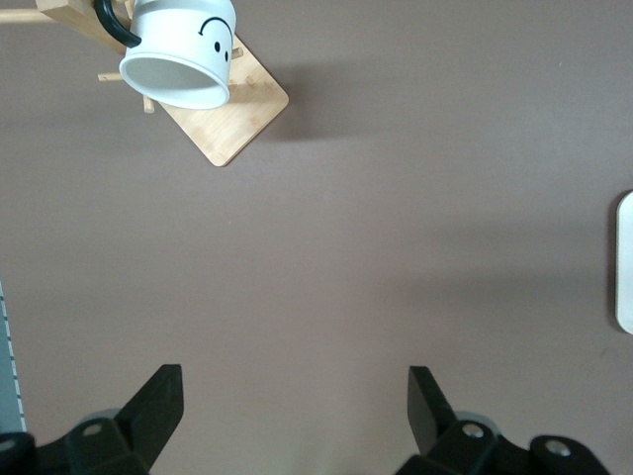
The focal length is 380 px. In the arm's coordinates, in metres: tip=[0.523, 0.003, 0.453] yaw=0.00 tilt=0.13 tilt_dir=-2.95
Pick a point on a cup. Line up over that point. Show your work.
Cup: pixel (179, 40)
Going straight down, the gripper lands at: (349, 248)
Error right in the image: about -0.118 m
Error up in the image: about 0.209 m
Image right, in the arm's axes = (cos(yaw), sin(yaw)) = (cos(0.00), sin(0.00)) = (1.000, 0.000)
Image up, in the arm's axes = (-sin(yaw), cos(yaw)) = (0.000, 1.000)
Move = error right * image right + error up * image up = -0.118 * (1.000, 0.000) + 0.209 * (0.000, 1.000) = (-0.118, 0.209) m
Target = tip + move = (0.523, 0.003) + (-0.118, 0.209) = (0.405, 0.212) m
Length of the move = sqrt((-0.118)^2 + 0.209^2) = 0.240 m
Already lined up (within 0.02 m)? 0.240 >= 0.02, so no
